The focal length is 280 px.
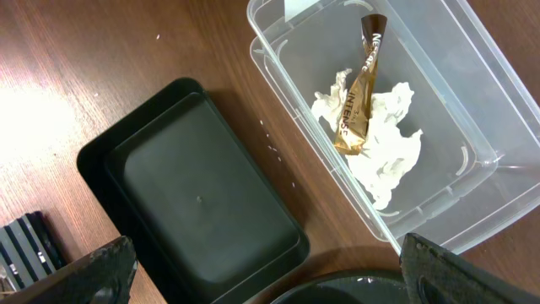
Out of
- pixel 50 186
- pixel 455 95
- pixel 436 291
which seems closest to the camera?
pixel 436 291

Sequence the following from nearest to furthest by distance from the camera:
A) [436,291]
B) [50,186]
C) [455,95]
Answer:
[436,291]
[455,95]
[50,186]

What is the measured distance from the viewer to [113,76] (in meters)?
0.379

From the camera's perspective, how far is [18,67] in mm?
384

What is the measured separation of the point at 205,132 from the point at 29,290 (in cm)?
31.7

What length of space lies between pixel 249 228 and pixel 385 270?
7.43 inches

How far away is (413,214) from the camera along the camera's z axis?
1.178 ft

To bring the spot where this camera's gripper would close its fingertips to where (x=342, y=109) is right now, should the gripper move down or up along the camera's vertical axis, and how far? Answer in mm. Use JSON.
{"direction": "up", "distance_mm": 87}

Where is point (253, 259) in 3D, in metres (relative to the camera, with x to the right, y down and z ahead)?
(-0.023, 0.143, 0.365)

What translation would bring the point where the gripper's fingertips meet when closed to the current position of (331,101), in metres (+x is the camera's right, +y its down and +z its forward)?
(0.076, -0.097, 0.245)

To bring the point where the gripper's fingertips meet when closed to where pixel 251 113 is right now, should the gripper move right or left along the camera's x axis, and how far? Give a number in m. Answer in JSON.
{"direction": "left", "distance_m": 0.025}

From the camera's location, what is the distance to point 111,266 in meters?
0.081

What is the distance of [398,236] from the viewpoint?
358 mm

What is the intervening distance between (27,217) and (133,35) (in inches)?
11.20

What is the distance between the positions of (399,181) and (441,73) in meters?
0.150

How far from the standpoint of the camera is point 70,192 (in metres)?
0.377

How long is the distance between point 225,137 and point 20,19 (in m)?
0.338

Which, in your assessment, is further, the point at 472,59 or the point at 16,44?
the point at 16,44

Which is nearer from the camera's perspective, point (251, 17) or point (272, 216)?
point (251, 17)

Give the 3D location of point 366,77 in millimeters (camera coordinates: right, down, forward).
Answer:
(117, -92, 334)

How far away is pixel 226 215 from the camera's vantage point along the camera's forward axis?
0.368m

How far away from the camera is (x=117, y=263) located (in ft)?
0.276

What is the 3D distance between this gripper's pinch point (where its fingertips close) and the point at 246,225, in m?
0.280

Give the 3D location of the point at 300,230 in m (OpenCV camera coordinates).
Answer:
(0.039, 0.103, 0.360)

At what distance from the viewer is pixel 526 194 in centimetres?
28.1

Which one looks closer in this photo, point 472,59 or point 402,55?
point 472,59

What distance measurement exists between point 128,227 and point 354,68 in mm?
365
